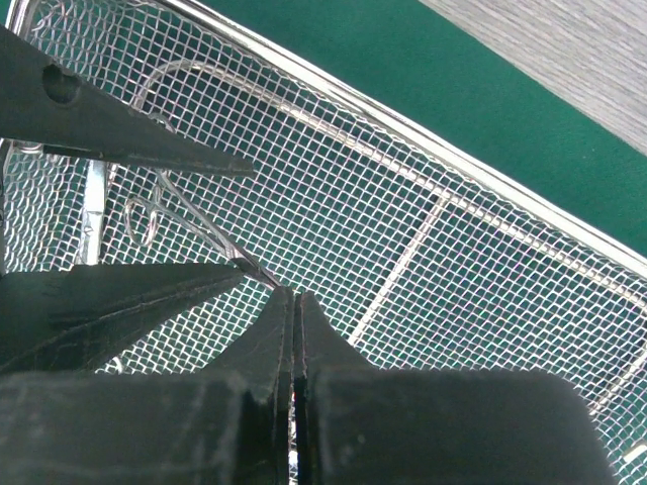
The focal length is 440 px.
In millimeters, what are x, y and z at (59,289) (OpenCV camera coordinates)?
(-79, 14, 125)

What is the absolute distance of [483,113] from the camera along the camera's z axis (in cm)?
21.5

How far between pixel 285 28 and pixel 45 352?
0.170 meters

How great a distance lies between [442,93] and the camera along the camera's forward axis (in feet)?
0.695

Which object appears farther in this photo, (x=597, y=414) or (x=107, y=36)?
(x=597, y=414)

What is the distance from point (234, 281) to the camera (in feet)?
0.513

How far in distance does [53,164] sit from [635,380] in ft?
1.097

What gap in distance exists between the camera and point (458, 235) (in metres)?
0.231

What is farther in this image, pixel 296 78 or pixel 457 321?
pixel 457 321

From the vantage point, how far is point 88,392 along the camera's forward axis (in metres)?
0.033

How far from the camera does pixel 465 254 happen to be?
9.23 inches

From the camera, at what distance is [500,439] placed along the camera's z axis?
32 millimetres

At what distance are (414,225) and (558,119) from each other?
0.085 metres

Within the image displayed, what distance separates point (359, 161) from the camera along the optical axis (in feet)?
0.719

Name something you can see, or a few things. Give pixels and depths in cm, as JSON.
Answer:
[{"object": "forceps", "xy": [183, 217], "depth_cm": 22.5}]

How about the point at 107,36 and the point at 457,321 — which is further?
the point at 457,321

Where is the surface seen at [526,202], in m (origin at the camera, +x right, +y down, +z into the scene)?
(0.072, -0.014, 0.159)

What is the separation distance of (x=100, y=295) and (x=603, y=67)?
0.235m
